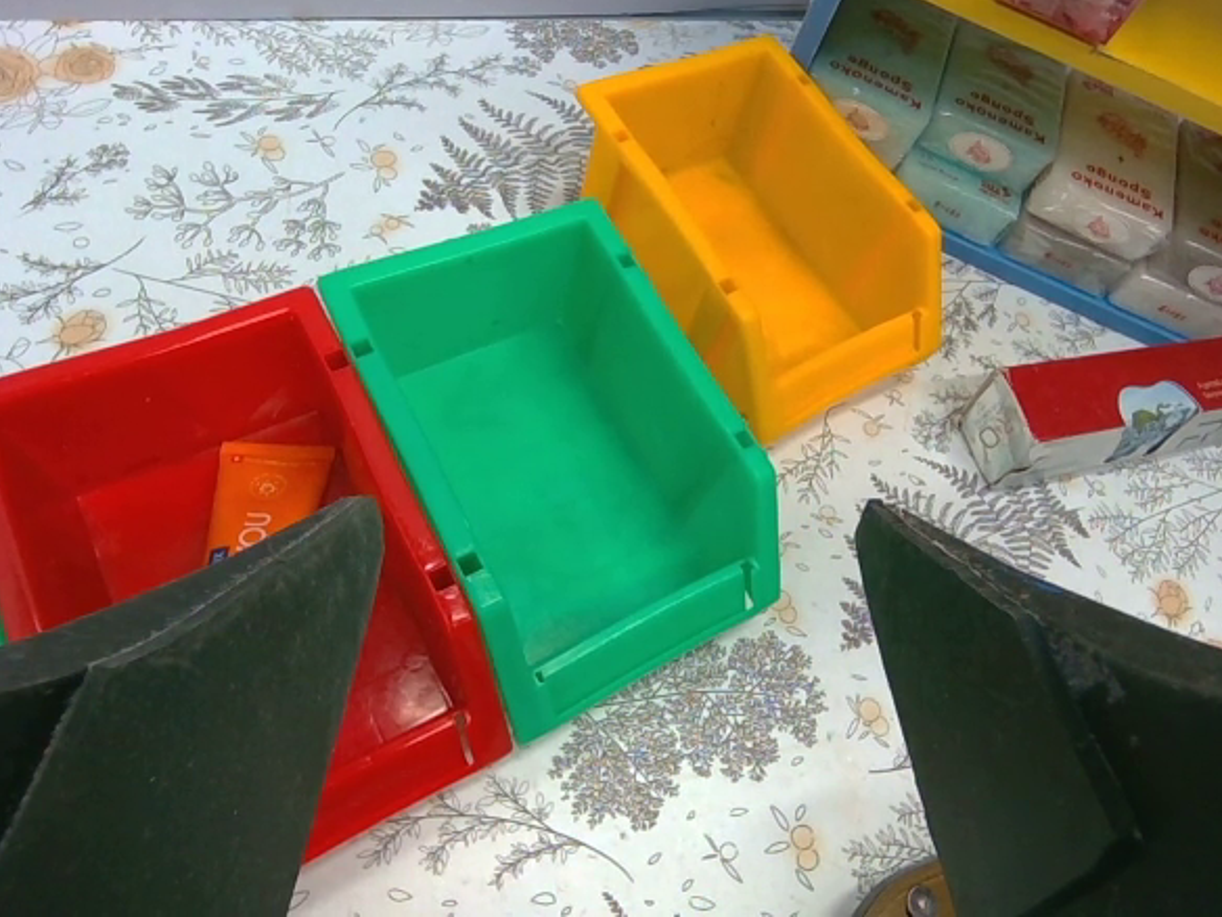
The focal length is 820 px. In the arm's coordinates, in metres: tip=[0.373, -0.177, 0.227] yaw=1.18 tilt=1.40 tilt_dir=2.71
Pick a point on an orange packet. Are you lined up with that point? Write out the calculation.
Orange packet: pixel (270, 486)
Going straight down, the gripper lands at: (522, 692)
Offset right in the picture ≈ -0.104 m
Offset up in the picture ≈ 0.082 m
Picture right, in the arm's axes = (cos(yaw), sin(yaw)) = (cos(1.18), sin(1.18)) = (0.381, 0.925)
Picture up, in the arm's axes = (-sin(yaw), cos(yaw)) = (-0.925, 0.381)
Move = offset right × picture right + offset up × picture up = -0.104 × (0.381, 0.925) + 0.082 × (-0.925, 0.381) = (-0.115, -0.065) m
Goal = tip + move = (0.373, -0.177) + (-0.115, -0.065) = (0.258, -0.242) m
Length of the move = √((-0.115)² + (-0.065)²) = 0.132 m
Lined up (within 0.02 m)? 0.132 ≥ 0.02, so no
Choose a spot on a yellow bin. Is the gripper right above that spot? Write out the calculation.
Yellow bin: pixel (791, 256)
Going straight down, the gripper lands at: (522, 692)
Offset right in the picture ≈ 0.136 m
Offset up in the picture ≈ 0.248 m
Picture right, in the arm's axes = (cos(yaw), sin(yaw)) = (cos(1.18), sin(1.18)) = (0.381, 0.925)
Picture up, in the arm's axes = (-sin(yaw), cos(yaw)) = (-0.925, 0.381)
Move = offset right × picture right + offset up × picture up = 0.136 × (0.381, 0.925) + 0.248 × (-0.925, 0.381) = (-0.178, 0.220) m
Goal = tip + move = (0.373, -0.177) + (-0.178, 0.220) = (0.195, 0.043) m
Length of the move = √((-0.178)² + 0.220²) = 0.283 m
Lined up (within 0.02 m)? 0.283 ≥ 0.02, so no
